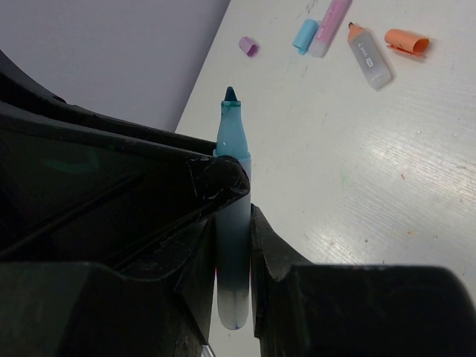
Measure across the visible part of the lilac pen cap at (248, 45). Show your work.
Actual size ≈ 3.6 cm
Endpoints: (241, 38), (255, 52)
Apparent size = √((255 - 241)² + (52 - 38)²) = 20 px
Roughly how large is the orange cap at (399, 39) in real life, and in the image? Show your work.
Actual size ≈ 4.3 cm
Endpoints: (385, 35), (425, 48)
Apparent size = √((425 - 385)² + (48 - 35)²) = 42 px
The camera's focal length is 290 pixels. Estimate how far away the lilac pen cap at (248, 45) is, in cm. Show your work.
Depth = focal length · actual size / apparent size = 290 · 3.6 / 20 = 52.2 cm
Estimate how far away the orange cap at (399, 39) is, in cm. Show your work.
Depth = focal length · actual size / apparent size = 290 · 4.3 / 42 = 29.7 cm
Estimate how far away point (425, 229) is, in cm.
26.9
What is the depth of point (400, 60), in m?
0.317
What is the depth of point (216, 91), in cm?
58.1
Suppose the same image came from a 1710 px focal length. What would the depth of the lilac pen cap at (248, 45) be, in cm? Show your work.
Depth = focal length · actual size / apparent size = 1710 · 3.6 / 20 = 307.8 cm
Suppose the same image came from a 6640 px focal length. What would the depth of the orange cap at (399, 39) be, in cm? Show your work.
Depth = focal length · actual size / apparent size = 6640 · 4.3 / 42 = 679.8 cm
